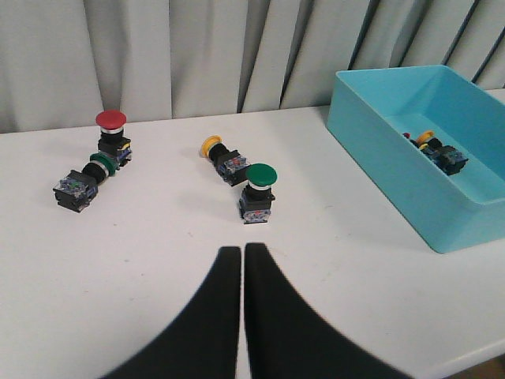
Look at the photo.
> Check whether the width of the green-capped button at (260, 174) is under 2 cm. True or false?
false
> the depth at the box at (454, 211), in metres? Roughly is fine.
about 0.46 m
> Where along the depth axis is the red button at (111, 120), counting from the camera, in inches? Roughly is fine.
about 20 in
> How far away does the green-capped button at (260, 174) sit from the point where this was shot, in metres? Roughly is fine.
about 0.46 m
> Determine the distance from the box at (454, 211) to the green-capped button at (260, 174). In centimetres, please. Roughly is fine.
about 23 cm
